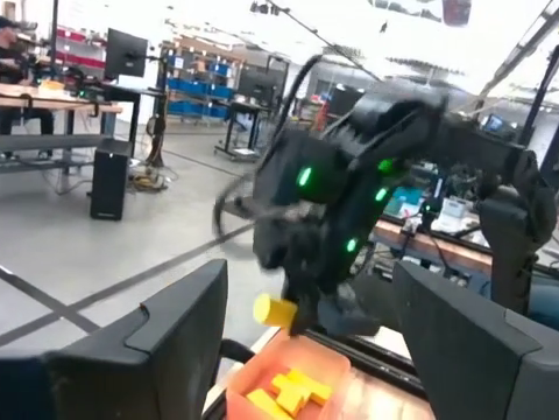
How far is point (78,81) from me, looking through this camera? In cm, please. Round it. Approximately 351 cm.
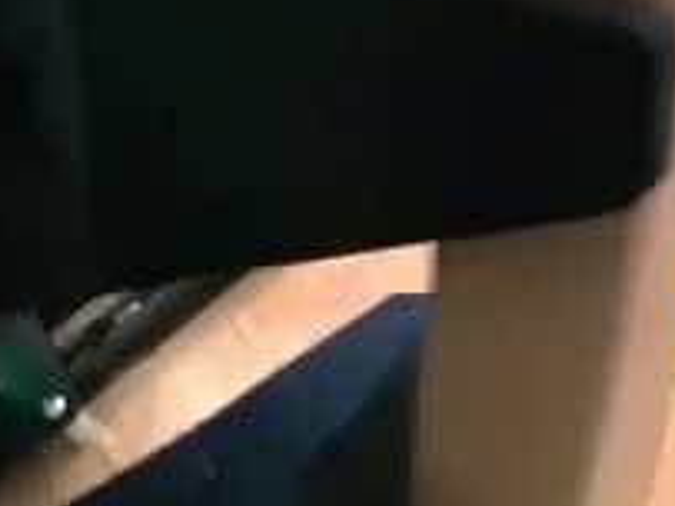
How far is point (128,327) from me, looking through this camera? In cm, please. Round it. Approximately 51 cm.
